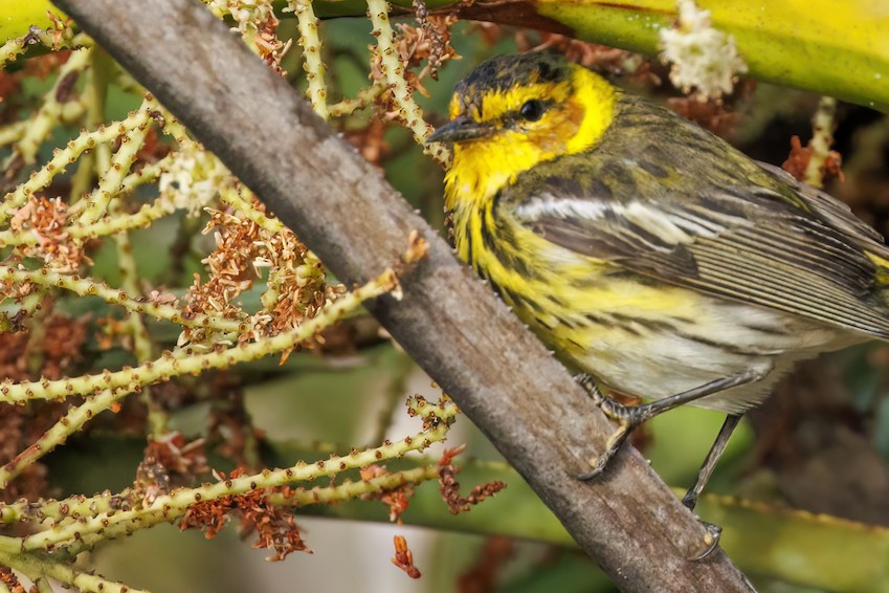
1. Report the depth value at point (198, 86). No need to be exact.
About 27 centimeters
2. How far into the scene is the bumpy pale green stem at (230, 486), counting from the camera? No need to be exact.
About 29 centimeters
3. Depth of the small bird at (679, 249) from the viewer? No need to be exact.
About 38 centimeters
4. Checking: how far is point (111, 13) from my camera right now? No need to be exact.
About 26 centimeters
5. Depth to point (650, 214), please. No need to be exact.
About 38 centimeters
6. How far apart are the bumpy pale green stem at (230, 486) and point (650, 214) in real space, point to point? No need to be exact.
About 11 centimeters
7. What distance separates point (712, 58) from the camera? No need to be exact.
About 26 centimeters
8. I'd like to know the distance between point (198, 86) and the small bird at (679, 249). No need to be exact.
About 13 centimeters
